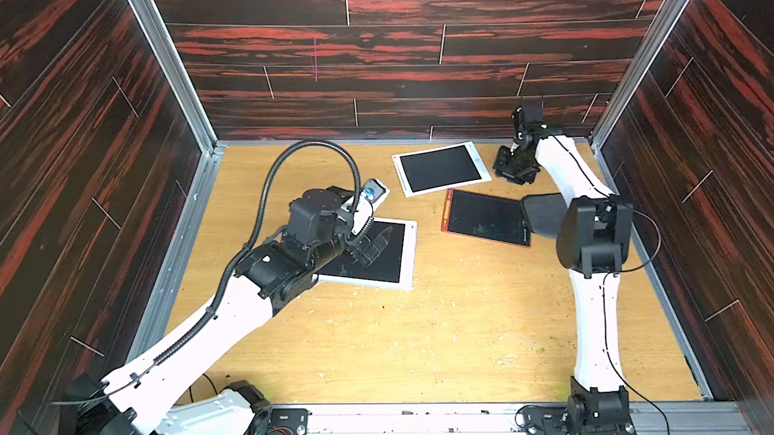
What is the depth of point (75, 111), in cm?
73.1
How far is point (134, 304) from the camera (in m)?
0.914
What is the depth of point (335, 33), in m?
0.964
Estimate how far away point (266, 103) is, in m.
1.141
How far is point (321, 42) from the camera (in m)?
0.987
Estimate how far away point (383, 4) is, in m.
0.908
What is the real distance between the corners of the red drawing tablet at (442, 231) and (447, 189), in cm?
13.3
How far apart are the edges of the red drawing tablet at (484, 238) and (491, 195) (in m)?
0.135
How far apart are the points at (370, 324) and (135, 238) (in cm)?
56.0
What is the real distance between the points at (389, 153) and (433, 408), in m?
0.669
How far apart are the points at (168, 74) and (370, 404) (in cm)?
91.6
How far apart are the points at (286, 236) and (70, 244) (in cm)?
45.1
